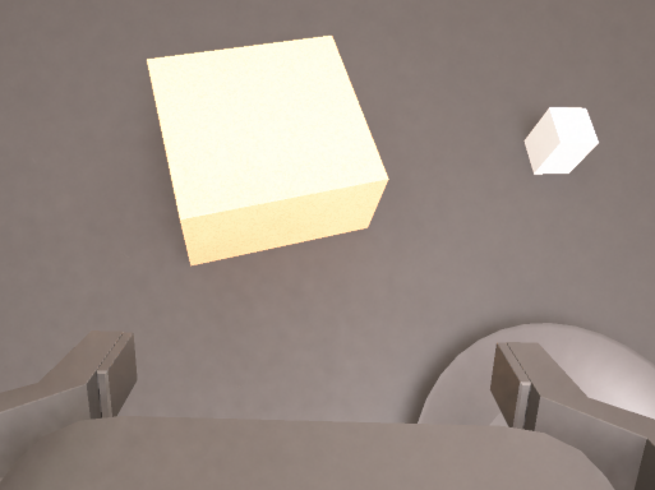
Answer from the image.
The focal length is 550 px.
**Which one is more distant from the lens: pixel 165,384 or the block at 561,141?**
The farther one is the block at 561,141.

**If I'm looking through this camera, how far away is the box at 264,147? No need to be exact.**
Approximately 33 cm.

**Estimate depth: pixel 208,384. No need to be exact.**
34 cm from the camera.

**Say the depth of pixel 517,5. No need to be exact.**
Roughly 52 cm.

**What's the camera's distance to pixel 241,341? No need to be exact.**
35 cm from the camera.

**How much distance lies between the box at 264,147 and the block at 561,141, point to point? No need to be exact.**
The distance is about 22 cm.

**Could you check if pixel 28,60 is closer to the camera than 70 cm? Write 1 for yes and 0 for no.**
1

